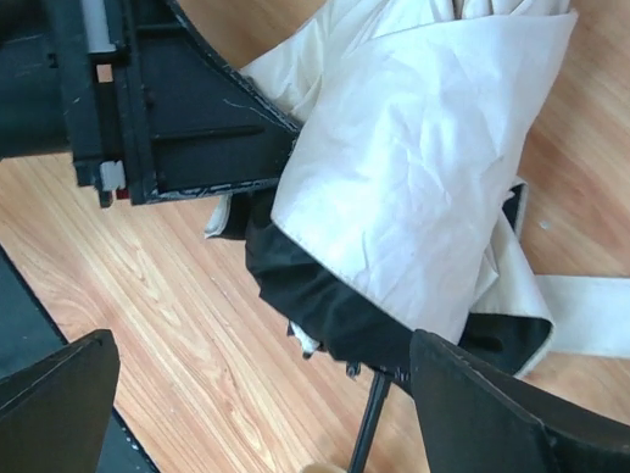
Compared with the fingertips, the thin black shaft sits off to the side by 5.3 cm right.
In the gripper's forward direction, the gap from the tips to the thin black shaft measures 2.1 cm.
